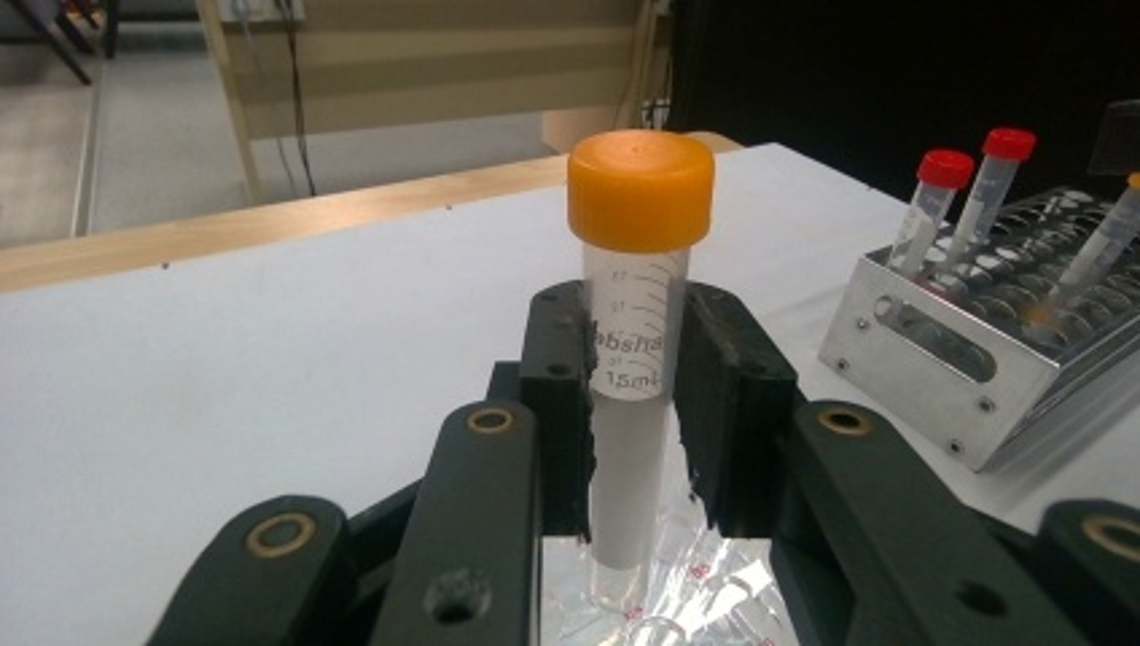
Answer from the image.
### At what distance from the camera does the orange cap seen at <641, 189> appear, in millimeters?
~70 millimeters

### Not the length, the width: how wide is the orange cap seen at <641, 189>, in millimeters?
~19 millimeters

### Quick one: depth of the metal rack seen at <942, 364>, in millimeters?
~293 millimeters

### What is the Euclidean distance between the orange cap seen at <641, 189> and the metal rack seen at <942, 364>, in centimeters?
~28.9 centimeters

